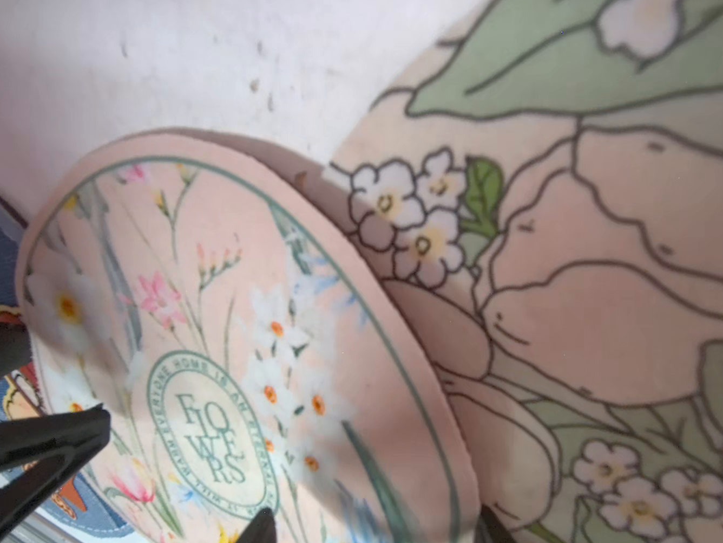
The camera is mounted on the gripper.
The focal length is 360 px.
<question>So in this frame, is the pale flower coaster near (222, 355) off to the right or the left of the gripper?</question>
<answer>left</answer>
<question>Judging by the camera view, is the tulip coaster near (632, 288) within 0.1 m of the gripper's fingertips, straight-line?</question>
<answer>yes</answer>
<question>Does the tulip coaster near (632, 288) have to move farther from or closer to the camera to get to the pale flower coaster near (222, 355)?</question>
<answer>farther</answer>
